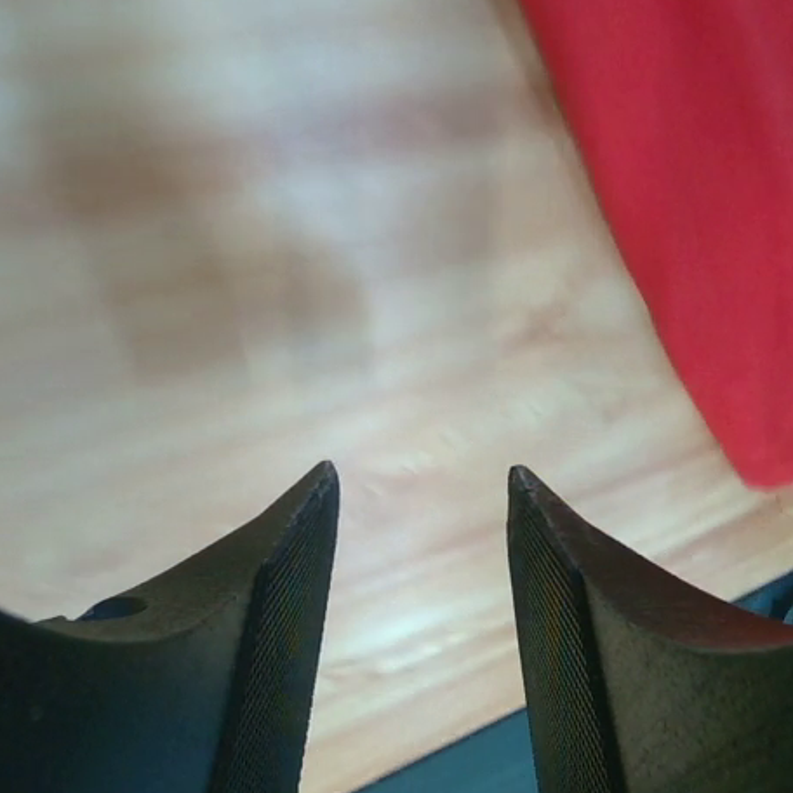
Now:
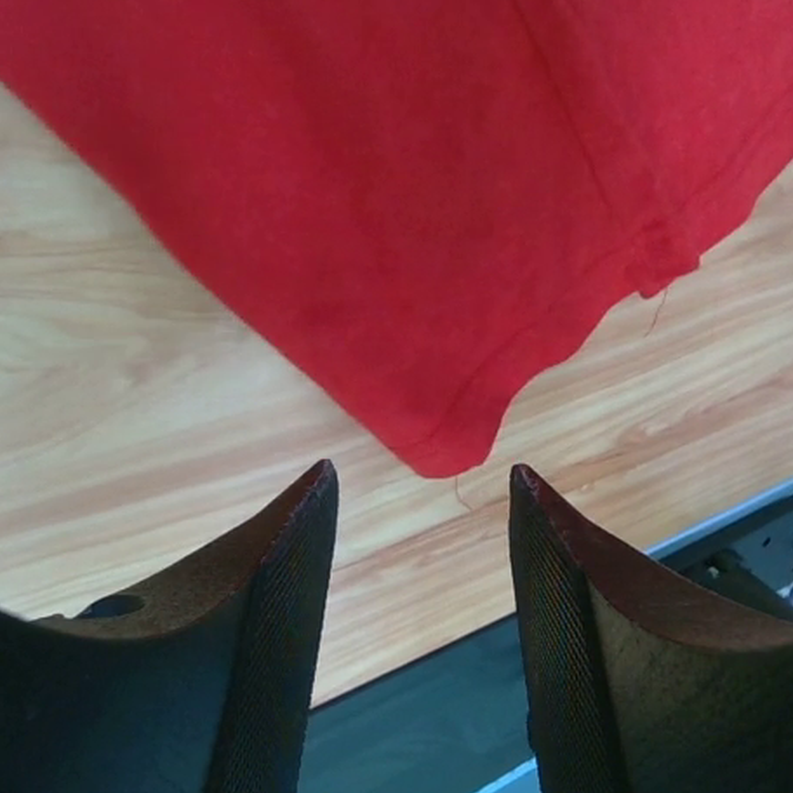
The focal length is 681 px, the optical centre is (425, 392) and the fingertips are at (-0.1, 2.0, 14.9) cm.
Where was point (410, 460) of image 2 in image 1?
[745, 474]
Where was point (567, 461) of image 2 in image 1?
out of view
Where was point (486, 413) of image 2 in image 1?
out of view
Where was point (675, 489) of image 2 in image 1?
out of view
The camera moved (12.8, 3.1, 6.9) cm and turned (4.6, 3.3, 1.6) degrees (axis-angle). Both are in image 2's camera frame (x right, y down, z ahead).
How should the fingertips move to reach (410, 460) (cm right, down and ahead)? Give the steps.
Same point in image 1: (745, 474)
Lens distortion: small
Without the rotation = (745, 474) rotated by (-4.6, -3.3, -1.6) degrees = (705, 519)
Disparity in x = 705 - 410 = 295 px
Pixels from centre = 705 - 425 = 280 px
Depth = (focal length · move right - pixels from centre · move ahead) / disparity = (681 · 12.8 - 280 · 6.9) / 295 = (8716.8 - 1932) / 295 = 6784.8 / 295 = 23.0 cm
Right of the camera = (x - centre x) · depth / focal length = (410 - 425) · 23.0 / 681 = -0.5 cm
Down from the camera = (y - centre y) · depth / focal length = (460 - 392) · 23.0 / 681 = 2.3 cm
From the fingertips = (right, down, depth) - fingertips = (-0.5, 2.3, 23.0) - (-0.1, 2.0, 14.9) = (-0.4, 0.3, 8.1) cm
Between the fingers? no
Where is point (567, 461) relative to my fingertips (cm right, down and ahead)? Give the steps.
Same point in image 1: out of view, so can't triangulate
Depth by eye ≈ 27.3 cm
Right of the camera = (x - centre x) · depth / focal length = (567 - 425) · 27.3 / 681 = 5.7 cm
Down from the camera = (y - centre y) · depth / focal length = (461 - 392) · 27.3 / 681 = 2.8 cm
From the fingertips = (right, down, depth) - fingertips = (5.7, 2.8, 27.3) - (-0.1, 2.0, 14.9) = (5.8, 0.8, 12.4) cm
Between the fingers? no
